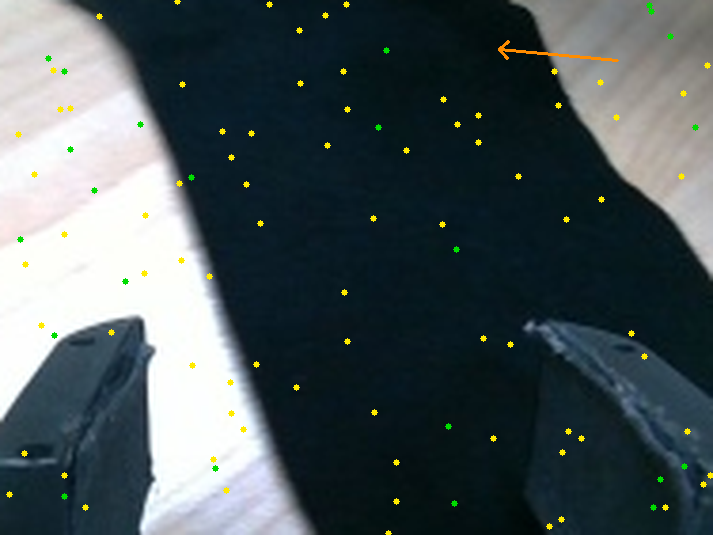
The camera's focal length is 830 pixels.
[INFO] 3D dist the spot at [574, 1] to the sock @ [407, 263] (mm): 89
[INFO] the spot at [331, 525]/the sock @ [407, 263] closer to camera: spot at [331, 525]
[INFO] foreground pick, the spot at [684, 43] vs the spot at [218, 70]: spot at [218, 70]
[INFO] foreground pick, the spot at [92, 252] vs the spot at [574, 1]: spot at [92, 252]
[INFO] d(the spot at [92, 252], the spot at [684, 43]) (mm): 138
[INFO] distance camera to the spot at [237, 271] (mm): 140
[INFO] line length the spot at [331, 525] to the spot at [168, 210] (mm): 63
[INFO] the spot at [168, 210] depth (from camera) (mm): 146
